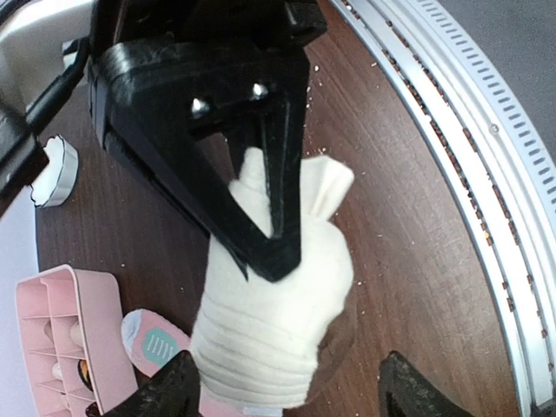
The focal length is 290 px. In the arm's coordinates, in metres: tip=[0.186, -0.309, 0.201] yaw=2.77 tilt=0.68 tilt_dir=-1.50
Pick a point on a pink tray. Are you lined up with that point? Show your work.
Pink tray: at (64, 295)
Where the gripper would land if lowered straight down: (288, 369)
Offset right in the image ≈ -0.399 m
Offset up in the image ≈ -0.021 m (measured in the arm's xy plane; from this camera angle, the point appears above the landing spot)
Image right, in the arm's axes = (cos(yaw), sin(yaw)) = (cos(2.77), sin(2.77)) = (-0.932, 0.363)
Image up, in the arm's axes = (-sin(yaw), cos(yaw)) = (-0.363, -0.932)
Move = offset right · image right + offset up · image up = -0.399 · (-0.932, 0.363) + (-0.021) · (-0.363, -0.932) = (0.379, -0.125) m
New position = tip + move = (0.186, -0.309) + (0.379, -0.125) = (0.565, -0.434) m
Length of the move = √(0.379² + (-0.125)²) = 0.399 m
Lined up (within 0.02 m)? 0.399 ≥ 0.02, so no
